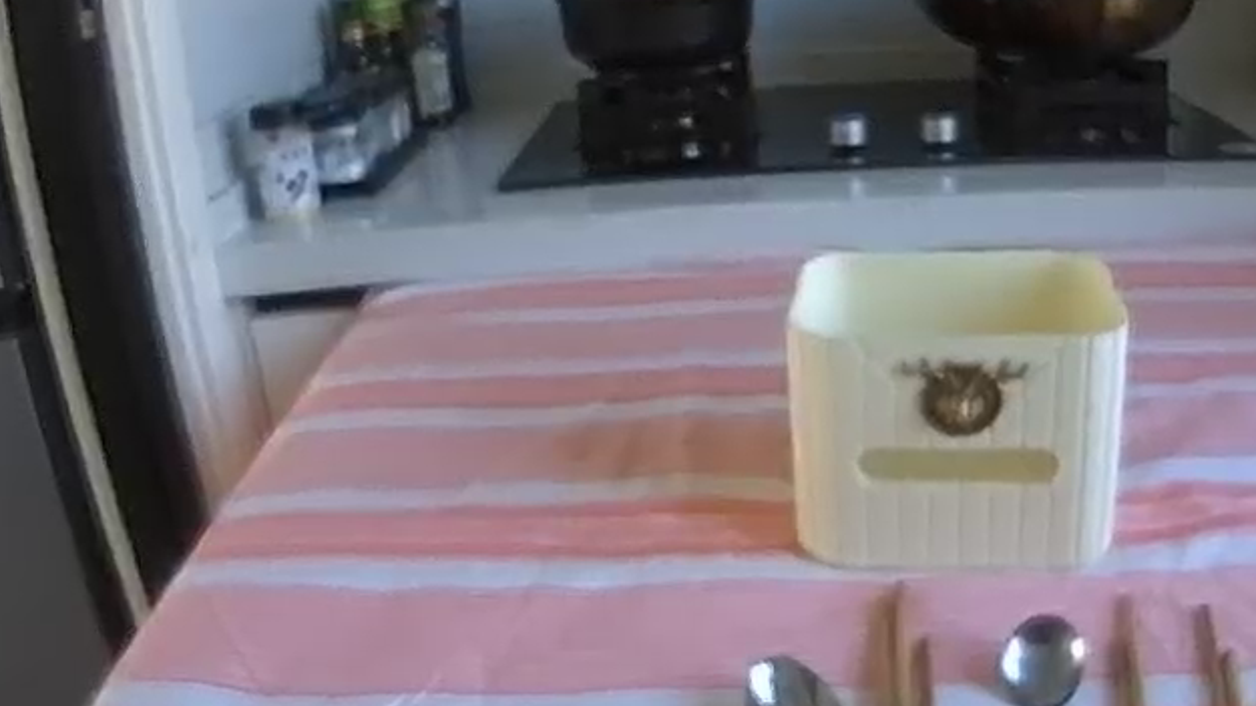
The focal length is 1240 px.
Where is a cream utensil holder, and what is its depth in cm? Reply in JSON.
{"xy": [963, 379], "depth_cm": 56.4}
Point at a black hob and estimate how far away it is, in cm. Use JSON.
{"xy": [628, 125], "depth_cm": 123.1}
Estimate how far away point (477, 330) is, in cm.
94.0
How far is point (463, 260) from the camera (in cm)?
104.4
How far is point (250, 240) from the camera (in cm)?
105.8
